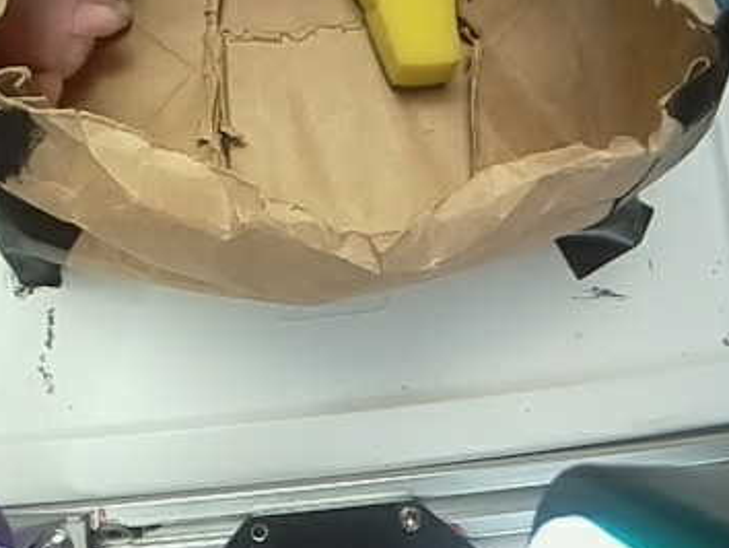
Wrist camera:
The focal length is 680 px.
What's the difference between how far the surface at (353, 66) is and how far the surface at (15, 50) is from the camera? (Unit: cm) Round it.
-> 4 centimeters
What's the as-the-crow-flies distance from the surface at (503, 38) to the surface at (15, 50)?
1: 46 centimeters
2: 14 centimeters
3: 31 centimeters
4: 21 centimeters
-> 4
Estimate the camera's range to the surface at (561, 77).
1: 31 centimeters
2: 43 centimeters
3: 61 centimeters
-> 1
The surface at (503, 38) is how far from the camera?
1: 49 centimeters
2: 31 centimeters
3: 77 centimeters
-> 2
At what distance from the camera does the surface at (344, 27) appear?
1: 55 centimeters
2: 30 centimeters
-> 2
